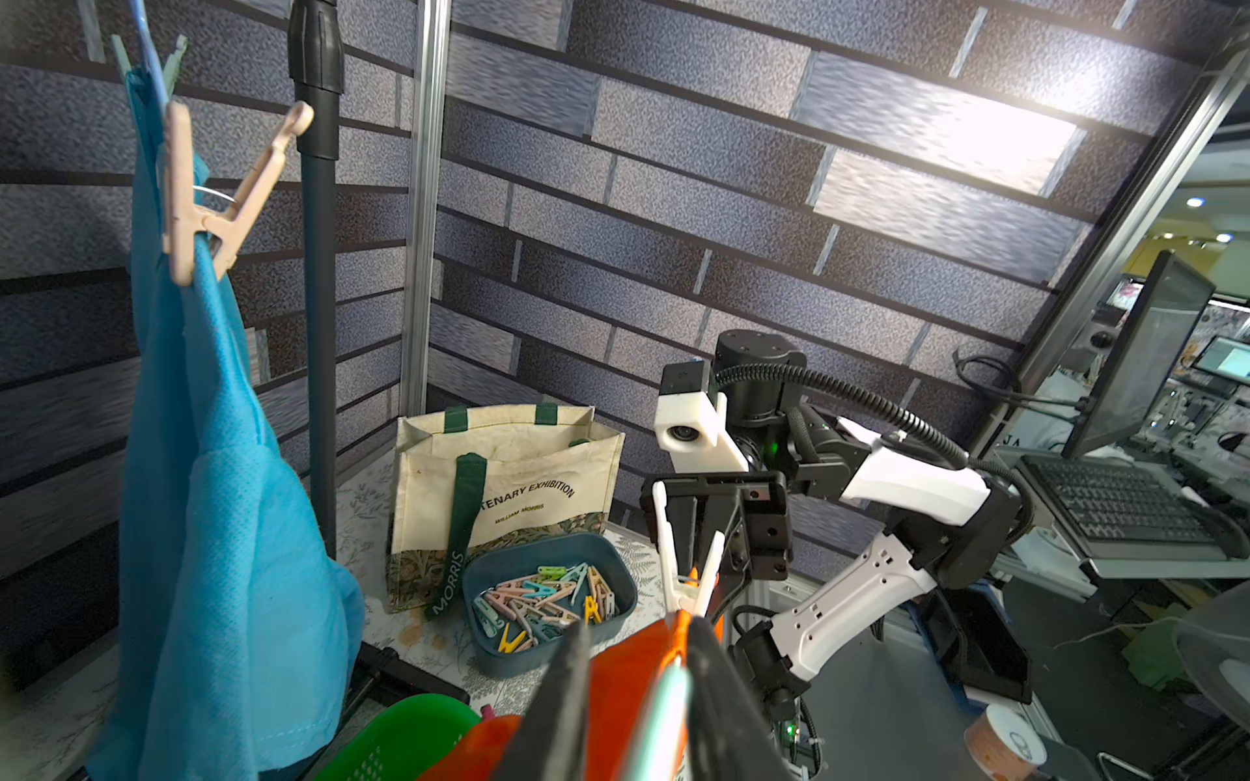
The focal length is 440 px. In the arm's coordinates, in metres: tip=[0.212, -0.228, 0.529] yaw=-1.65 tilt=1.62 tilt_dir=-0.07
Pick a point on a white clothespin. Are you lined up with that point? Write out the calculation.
White clothespin: pixel (189, 218)
Going straight down, the gripper lands at: (619, 679)
Offset right in the picture ≈ -0.171 m
Offset up in the picture ≈ 0.101 m
Picture right, in the arm's axes = (cos(yaw), sin(yaw)) = (cos(-1.65), sin(-1.65)) = (-0.079, -0.997)
Picture up, in the arm's axes = (-sin(yaw), cos(yaw)) = (0.997, -0.079)
Move = offset right · picture right + offset up · picture up = -0.171 · (-0.079, -0.997) + 0.101 · (0.997, -0.079) = (0.114, 0.163) m
Target = tip + move = (0.212, -0.228) + (0.114, 0.163) = (0.326, -0.065) m
Length of the move = √(0.114² + 0.163²) = 0.199 m
Lined up (within 0.02 m)? 0.199 ≥ 0.02, so no
